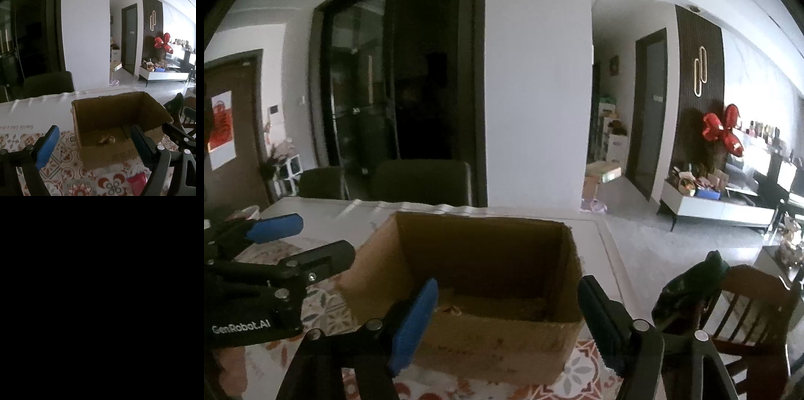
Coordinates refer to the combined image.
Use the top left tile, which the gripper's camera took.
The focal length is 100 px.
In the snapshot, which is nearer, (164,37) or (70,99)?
(70,99)

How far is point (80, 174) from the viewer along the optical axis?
0.232 m

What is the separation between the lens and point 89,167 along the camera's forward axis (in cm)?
22.2

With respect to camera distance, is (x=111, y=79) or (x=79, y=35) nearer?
(x=79, y=35)

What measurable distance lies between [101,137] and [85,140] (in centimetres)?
5.4

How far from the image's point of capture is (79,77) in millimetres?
1359

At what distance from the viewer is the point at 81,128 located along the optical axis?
1.085ft

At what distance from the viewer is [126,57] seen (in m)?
3.087

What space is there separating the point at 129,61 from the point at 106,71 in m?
1.905

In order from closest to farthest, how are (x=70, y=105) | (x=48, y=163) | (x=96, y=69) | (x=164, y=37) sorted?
(x=48, y=163) → (x=70, y=105) → (x=96, y=69) → (x=164, y=37)

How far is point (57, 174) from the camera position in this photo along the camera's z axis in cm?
22.1

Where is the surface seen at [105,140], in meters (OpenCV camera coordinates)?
(0.024, 0.132, 0.301)

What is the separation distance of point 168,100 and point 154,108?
6.546ft

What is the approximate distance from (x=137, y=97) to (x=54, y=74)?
525 millimetres

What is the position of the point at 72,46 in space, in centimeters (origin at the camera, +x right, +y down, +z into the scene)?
(-30.8, -61.7, 111.5)

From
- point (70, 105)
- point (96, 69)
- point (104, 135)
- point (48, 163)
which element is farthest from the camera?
point (96, 69)

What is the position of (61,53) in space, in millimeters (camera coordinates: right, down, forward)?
(-441, -542, 1121)

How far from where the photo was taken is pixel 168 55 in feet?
7.173

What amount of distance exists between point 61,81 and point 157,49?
2502 mm

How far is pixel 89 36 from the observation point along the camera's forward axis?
109.5cm

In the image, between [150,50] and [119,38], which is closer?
[150,50]

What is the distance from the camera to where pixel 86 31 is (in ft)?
3.449

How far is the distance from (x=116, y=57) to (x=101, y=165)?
3472 mm
